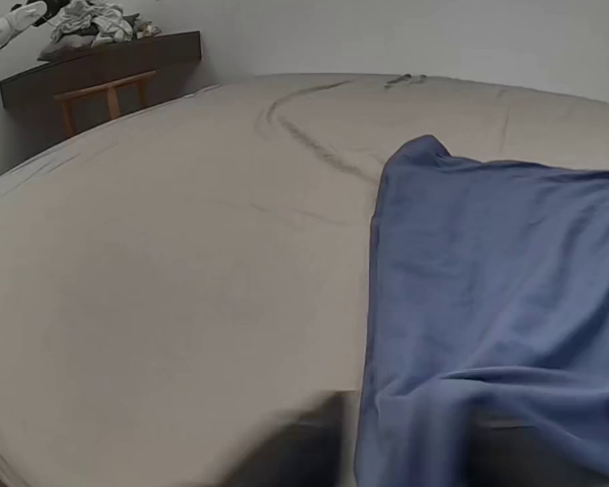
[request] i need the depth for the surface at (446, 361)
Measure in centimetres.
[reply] 20
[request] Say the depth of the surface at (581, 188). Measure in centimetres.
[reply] 38
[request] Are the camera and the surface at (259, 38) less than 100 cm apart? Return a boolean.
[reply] False
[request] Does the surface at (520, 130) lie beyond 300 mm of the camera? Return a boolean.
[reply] True
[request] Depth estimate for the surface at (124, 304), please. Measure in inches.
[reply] 12
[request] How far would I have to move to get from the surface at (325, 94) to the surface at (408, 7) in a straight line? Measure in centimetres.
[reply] 57
